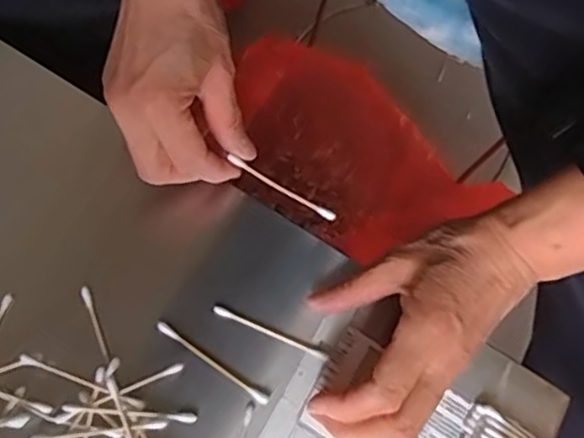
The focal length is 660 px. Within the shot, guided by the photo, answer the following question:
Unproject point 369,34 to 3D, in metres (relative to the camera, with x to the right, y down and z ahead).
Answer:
(0.119, -0.288, 0.993)

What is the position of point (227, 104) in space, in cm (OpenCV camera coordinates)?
(-3.6, -6.6, 36.2)

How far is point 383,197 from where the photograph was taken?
0.835 meters

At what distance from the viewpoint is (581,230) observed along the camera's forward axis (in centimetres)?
34.5

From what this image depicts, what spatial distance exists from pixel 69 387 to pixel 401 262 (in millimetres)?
197

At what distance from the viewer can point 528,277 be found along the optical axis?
1.219ft

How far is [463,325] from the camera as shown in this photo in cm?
35.0

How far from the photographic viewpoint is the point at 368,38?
3.255ft

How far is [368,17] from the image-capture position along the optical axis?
999mm

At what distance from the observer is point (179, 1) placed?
323mm

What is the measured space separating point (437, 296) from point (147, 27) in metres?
0.204

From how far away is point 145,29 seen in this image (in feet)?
1.063

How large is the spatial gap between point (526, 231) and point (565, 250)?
2.1 cm

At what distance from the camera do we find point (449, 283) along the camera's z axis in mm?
356

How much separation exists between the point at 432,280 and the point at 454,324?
0.025m

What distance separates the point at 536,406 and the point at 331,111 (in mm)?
448

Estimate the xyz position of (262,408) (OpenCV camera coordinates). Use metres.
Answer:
(-0.018, 0.104, 0.389)

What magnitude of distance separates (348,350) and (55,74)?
1.072ft
